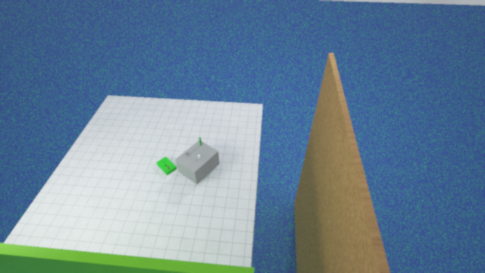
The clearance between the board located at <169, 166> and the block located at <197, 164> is 0.6 inches.
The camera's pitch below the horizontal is 45°.
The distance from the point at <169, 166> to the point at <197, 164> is 5.7 inches.
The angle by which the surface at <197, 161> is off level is 1°.
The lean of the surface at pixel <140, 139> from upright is 90°.
